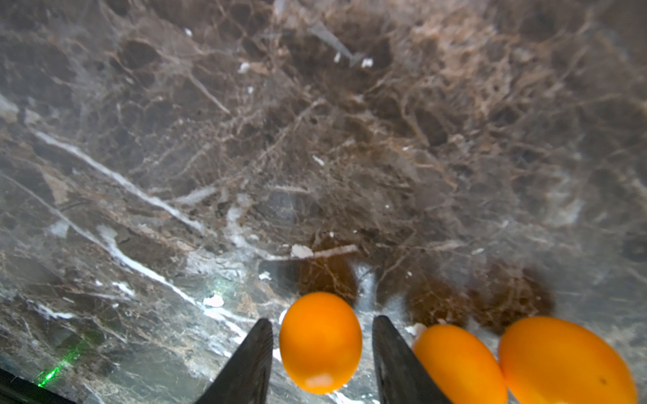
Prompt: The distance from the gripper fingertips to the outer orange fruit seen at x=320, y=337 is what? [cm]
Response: Around 1.6 cm.

